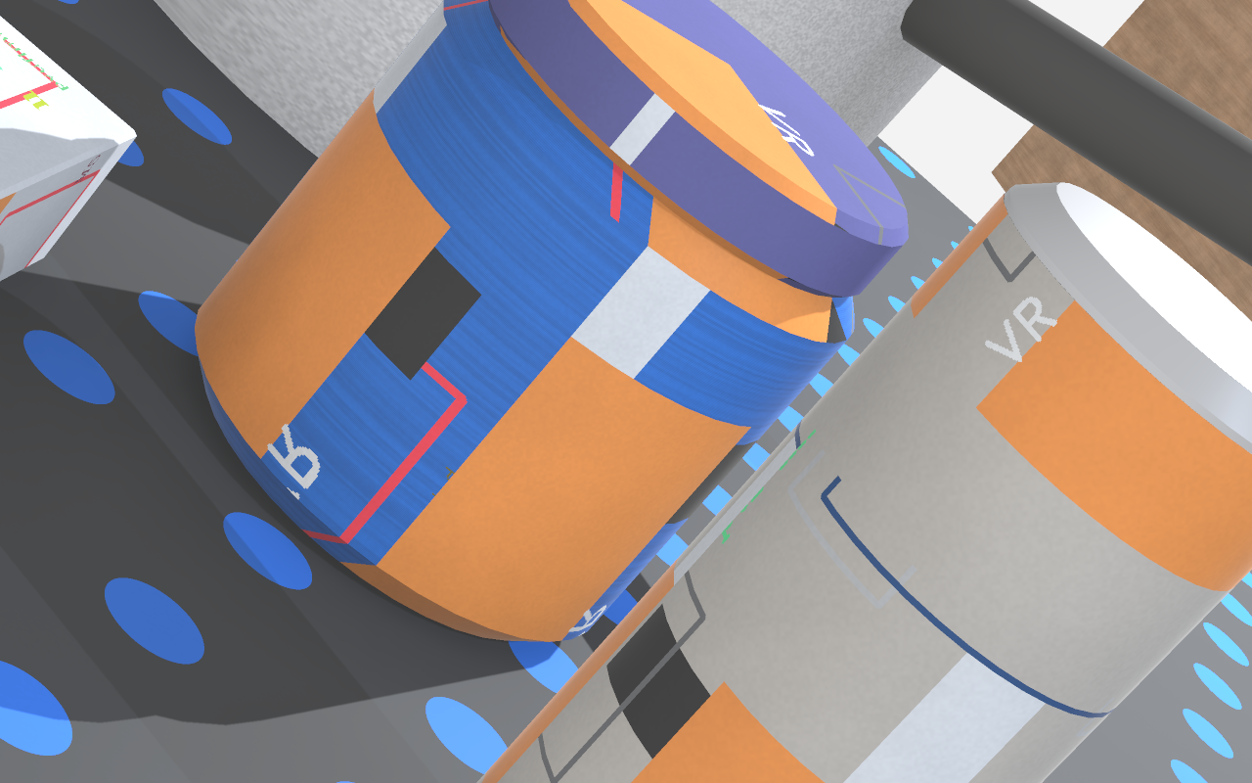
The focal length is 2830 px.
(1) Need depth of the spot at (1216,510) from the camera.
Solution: 32.7 cm
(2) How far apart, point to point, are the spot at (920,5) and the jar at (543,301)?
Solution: 20.6 cm
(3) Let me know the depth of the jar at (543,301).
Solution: 43.5 cm
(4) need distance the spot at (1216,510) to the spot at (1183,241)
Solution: 521.5 cm
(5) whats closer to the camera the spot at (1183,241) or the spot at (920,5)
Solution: the spot at (920,5)
